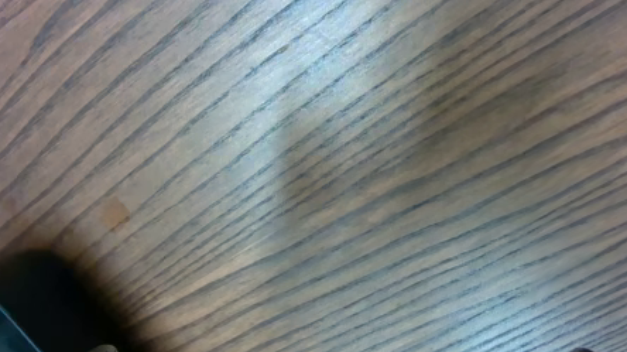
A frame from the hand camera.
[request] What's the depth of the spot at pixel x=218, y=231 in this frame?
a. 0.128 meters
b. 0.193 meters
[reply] b
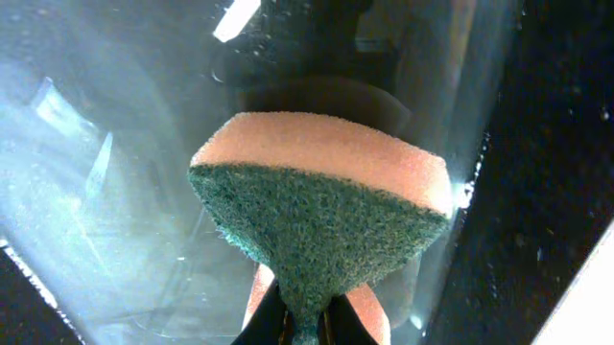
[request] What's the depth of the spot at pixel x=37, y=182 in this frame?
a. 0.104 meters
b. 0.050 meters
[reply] a
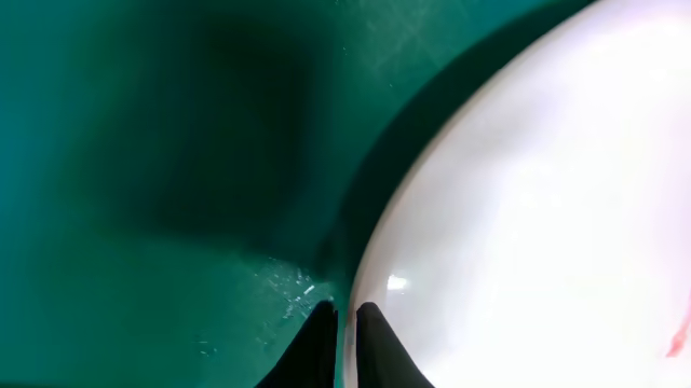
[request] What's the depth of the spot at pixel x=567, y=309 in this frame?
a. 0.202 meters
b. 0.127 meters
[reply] b
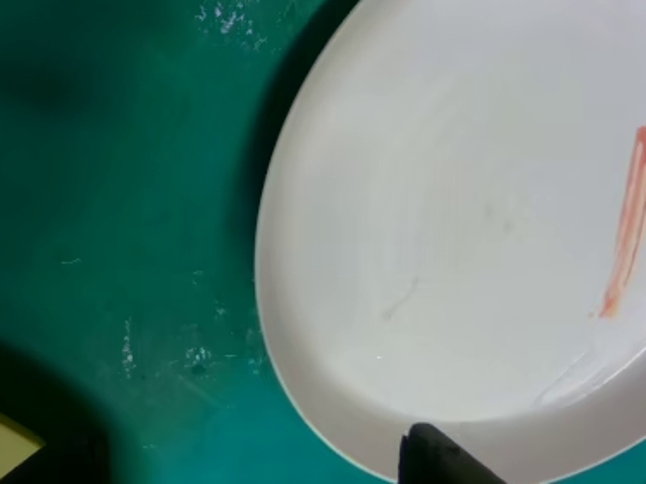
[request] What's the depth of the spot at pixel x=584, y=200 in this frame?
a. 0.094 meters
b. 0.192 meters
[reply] b
